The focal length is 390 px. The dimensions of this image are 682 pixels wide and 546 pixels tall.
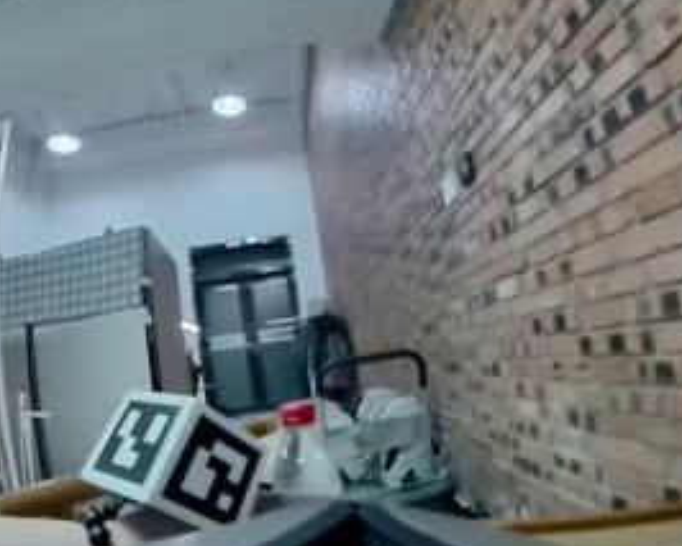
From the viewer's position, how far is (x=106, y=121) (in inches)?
213.19

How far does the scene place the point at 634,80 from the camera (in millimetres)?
556

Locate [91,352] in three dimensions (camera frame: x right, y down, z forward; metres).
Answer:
(-1.512, 0.450, 2.082)

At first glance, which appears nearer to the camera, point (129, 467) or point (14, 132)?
point (129, 467)

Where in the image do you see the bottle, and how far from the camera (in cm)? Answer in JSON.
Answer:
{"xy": [301, 444], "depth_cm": 30.8}

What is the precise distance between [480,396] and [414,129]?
115.1 centimetres

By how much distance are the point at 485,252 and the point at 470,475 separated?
3.061 ft

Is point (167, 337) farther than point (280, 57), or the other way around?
point (280, 57)

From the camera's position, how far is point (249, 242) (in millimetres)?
5593

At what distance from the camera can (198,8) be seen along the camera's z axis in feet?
5.456

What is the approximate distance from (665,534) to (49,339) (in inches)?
112.06

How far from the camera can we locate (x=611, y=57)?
0.592 m

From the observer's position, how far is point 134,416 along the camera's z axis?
20.5 cm

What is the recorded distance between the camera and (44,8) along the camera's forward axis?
61.77 inches

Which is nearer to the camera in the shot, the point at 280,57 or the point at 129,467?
the point at 129,467

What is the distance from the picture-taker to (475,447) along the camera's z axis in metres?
1.365

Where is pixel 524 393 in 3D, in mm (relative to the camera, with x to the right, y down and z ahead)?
(531, 341, 1018)

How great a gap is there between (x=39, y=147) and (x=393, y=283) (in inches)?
250.54
